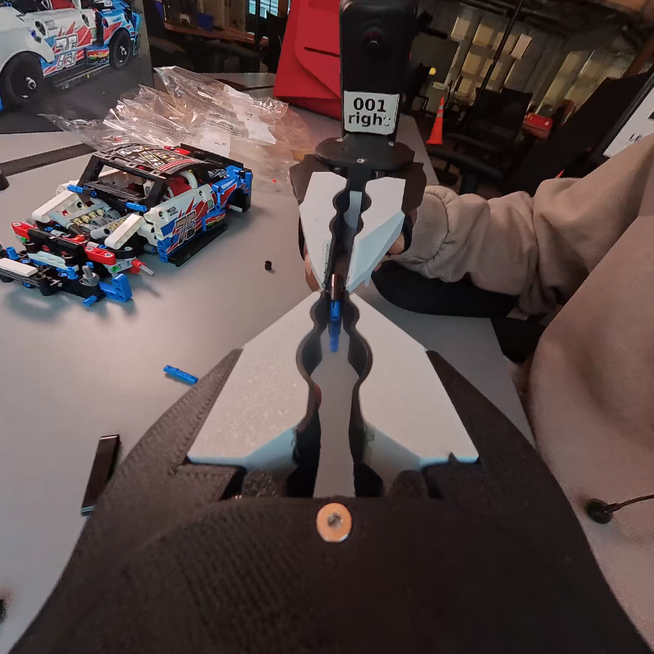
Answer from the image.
Taking depth into account, the loose blue pin at (179, 374) and the half-built lego car at (138, 213) are 16.8 cm apart.
Along the optical axis, the spot at pixel (562, 13) lies beyond the spot at pixel (136, 371) by 383.4 cm.
As the crow flies, the spot at pixel (562, 13) to the small black bush at (268, 265) is 678.5 cm.
distance from the spot at pixel (421, 316) to the spot at pixel (328, 322) is roughly 20.7 cm
Comparing how far the loose blue pin at (179, 374) and the half-built lego car at (138, 213) are from the camera, the farther is the half-built lego car.
The z-distance from the camera to the small black bush at (268, 265) is 31.8 cm.
Between the spot at pixel (632, 136) and the spot at pixel (583, 119), the one that lies farther from the camera is the spot at pixel (583, 119).
